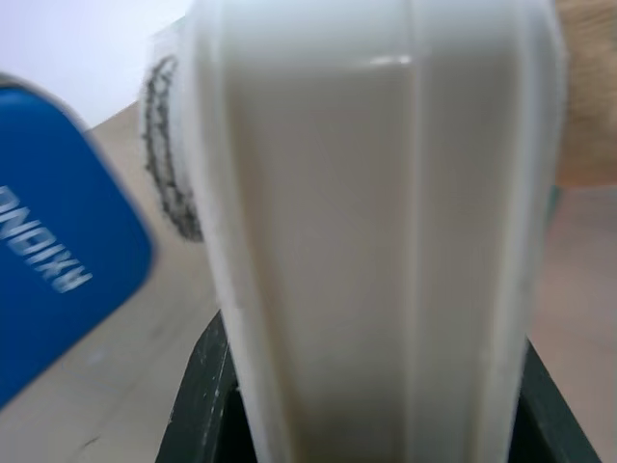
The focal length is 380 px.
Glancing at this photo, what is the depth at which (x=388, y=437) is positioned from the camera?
0.061m

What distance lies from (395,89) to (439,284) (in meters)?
0.030

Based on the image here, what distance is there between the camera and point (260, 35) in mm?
52

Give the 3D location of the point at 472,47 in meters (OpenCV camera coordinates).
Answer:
(0.023, -0.026, 0.052)

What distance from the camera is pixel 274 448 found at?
6.1 cm

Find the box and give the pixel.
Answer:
(386,242)

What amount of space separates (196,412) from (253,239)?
29 millimetres

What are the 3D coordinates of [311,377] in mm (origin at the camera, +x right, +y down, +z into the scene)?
(1, 22, 59)

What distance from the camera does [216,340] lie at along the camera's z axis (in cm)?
7.0

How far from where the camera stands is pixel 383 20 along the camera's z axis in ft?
0.171

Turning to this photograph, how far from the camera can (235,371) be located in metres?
0.065

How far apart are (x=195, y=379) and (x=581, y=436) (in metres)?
0.061

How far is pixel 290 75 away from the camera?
53mm

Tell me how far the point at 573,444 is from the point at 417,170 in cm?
4.7

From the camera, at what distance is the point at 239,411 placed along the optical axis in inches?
2.51
